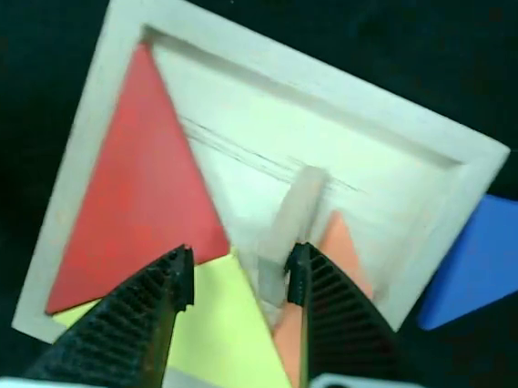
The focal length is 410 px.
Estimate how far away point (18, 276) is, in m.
0.15
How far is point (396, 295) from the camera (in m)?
0.14
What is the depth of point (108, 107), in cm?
12.6
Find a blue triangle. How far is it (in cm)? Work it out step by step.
Location: (476, 274)
Edges: (449, 252), (511, 292)
Size in pixels = sqrt((511 - 449)^2 + (292 - 252)^2) = 74 px
Actual size ≈ 2.5 cm
Depth = focal length * actual size / size in pixels = 410 * 2.5 / 74 = 13.9 cm
